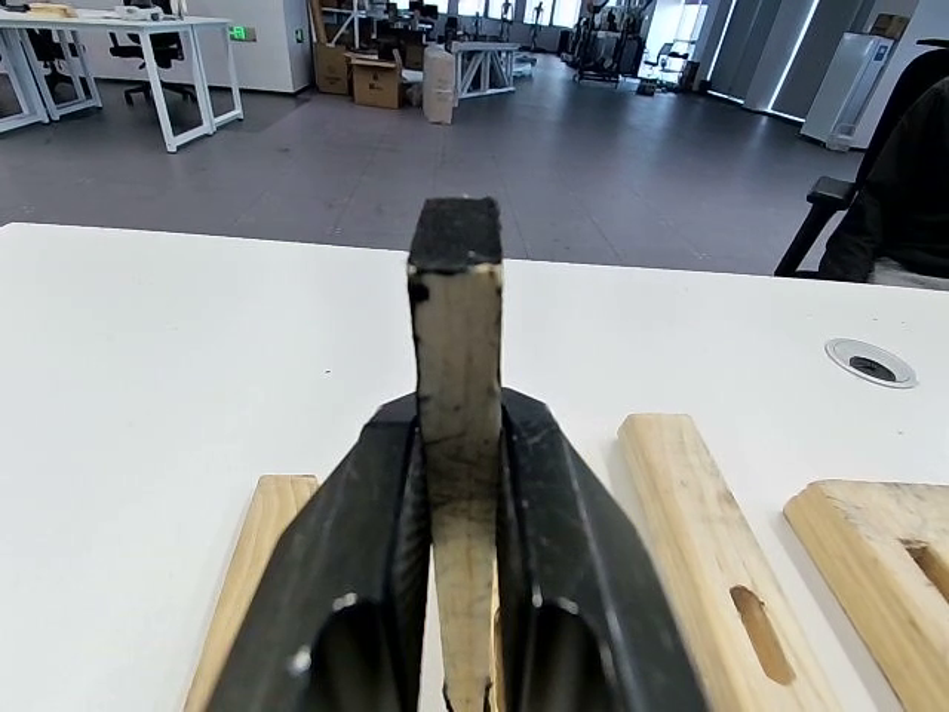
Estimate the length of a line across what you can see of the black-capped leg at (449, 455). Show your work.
True size ≈ 1.2 cm
Edge pixels: (424, 455), (498, 455)
Apparent size = 498 - 424 = 74 px
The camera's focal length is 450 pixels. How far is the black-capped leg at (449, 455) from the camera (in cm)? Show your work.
Depth = focal length · true size / apparent size = 450 · 1.2 / 74 = 7.3 cm
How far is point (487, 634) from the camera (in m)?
0.095
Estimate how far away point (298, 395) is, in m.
0.244
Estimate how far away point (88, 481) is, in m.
0.192
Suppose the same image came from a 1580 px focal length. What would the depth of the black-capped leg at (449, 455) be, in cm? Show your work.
Depth = focal length · true size / apparent size = 1580 · 1.2 / 74 = 25.6 cm
